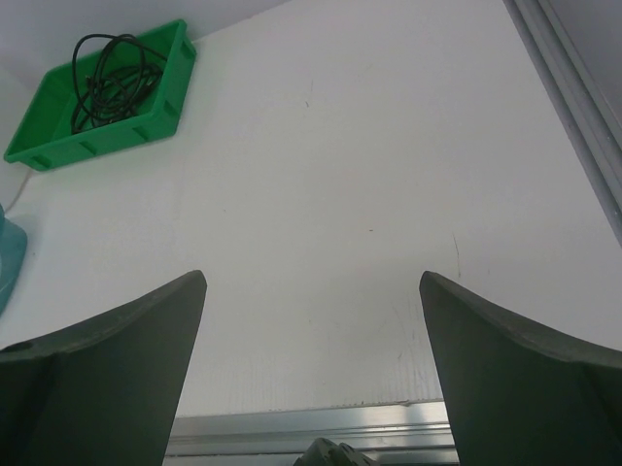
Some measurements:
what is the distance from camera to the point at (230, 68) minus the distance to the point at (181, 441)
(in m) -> 0.314 meters
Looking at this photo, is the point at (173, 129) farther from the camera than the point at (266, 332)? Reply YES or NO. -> YES
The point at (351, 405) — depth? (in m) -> 0.361 meters
